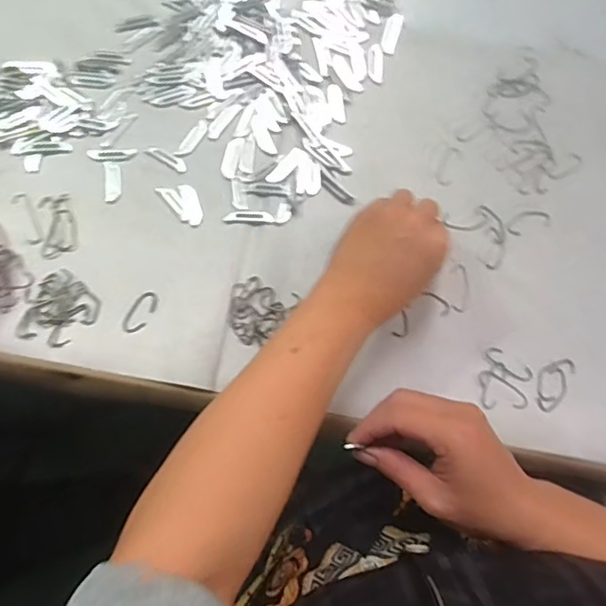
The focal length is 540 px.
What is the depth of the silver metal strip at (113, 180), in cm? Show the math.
Opposite edges: (111, 162), (113, 202)
Actual span ≈ 3.7 cm
Apparent span = sqrt((113 - 111)^2 + (202 - 162)^2) = 40 px
Depth = focal length * actual span / apparent span = 540 * 3.7 / 40 = 50.0 cm
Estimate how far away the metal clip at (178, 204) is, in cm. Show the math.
Opposite edges: (165, 187), (197, 226)
Actual span ≈ 4.5 cm
Apparent span = sqrt((197 - 165)^2 + (226 - 187)^2) = 50 px
Depth = focal length * actual span / apparent span = 540 * 4.5 / 50 = 48.6 cm
